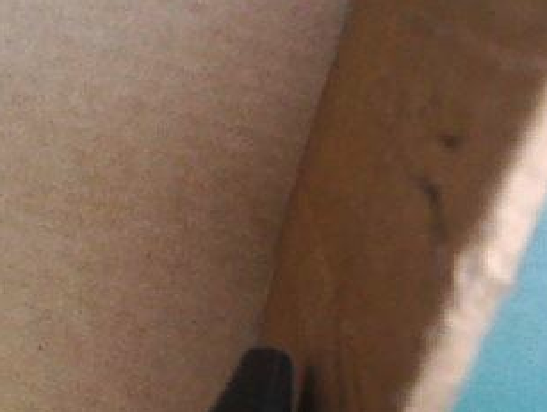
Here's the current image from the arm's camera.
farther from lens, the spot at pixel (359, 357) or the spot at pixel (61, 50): The spot at pixel (61, 50)
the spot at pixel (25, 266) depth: 179 mm
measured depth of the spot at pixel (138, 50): 167 mm
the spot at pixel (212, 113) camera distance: 169 mm
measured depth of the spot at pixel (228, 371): 182 mm
